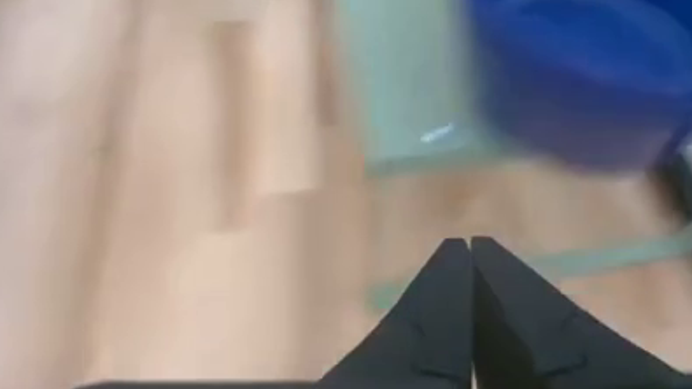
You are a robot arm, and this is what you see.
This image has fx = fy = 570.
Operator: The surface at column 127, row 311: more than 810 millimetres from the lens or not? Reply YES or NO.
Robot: NO
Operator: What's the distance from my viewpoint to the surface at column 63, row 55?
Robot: That's 463 millimetres.
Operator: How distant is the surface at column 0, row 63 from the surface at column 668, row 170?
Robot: About 506 millimetres apart.
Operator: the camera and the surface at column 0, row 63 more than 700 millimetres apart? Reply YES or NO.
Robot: NO
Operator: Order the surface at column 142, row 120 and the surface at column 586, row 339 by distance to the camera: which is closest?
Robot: Should be the surface at column 586, row 339.
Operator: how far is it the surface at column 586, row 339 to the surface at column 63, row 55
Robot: My estimate is 483 millimetres.
